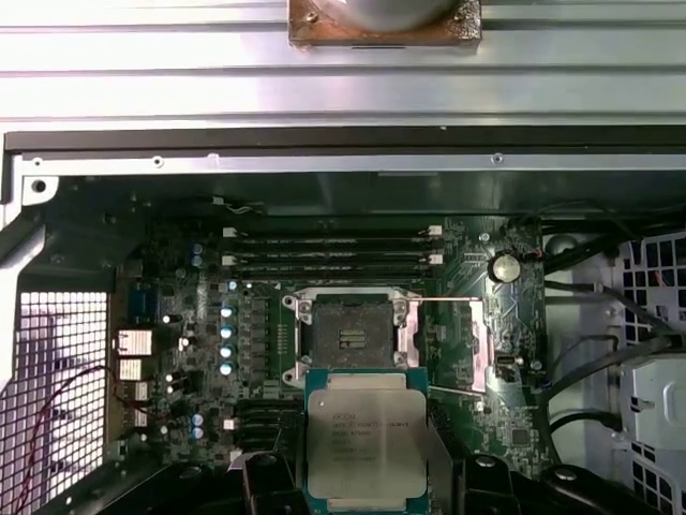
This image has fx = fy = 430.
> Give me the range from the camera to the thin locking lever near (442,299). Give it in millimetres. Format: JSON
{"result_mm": 314}
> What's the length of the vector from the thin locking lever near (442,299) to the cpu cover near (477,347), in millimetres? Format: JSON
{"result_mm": 41}
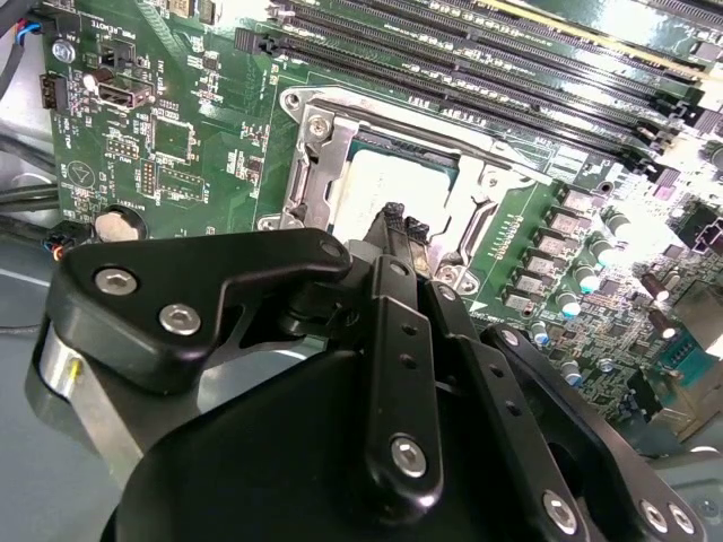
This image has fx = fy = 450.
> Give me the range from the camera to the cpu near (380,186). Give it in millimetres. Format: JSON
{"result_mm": 175}
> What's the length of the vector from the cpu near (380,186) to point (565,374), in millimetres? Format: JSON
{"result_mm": 133}
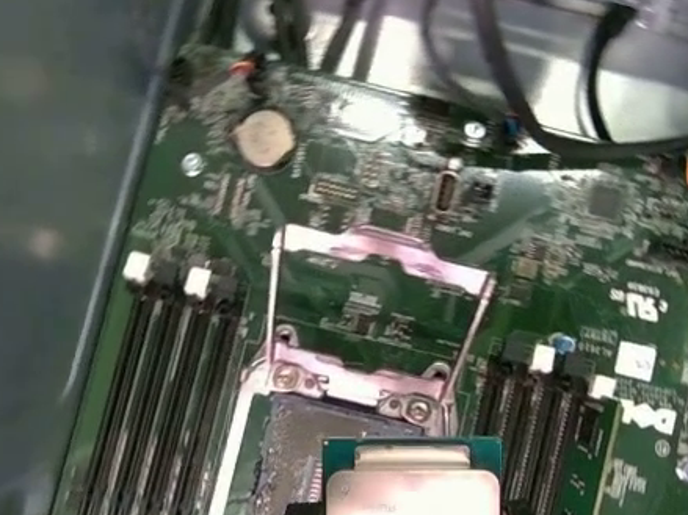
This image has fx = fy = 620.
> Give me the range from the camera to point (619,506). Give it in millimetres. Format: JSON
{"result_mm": 208}
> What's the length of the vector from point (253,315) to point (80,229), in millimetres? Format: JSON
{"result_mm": 62}
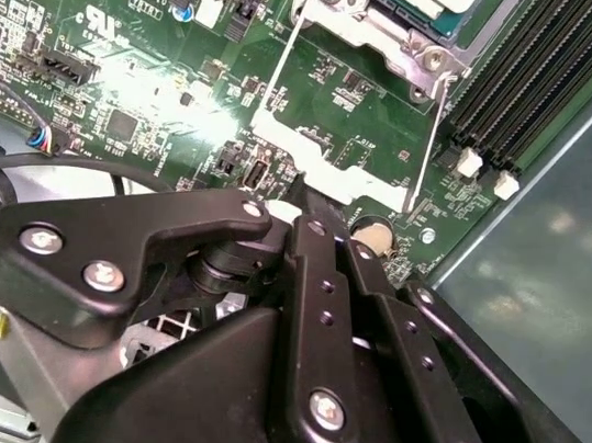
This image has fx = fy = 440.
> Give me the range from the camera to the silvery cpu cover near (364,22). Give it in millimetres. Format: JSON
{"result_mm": 161}
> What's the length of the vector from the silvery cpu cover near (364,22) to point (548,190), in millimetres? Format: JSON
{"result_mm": 103}
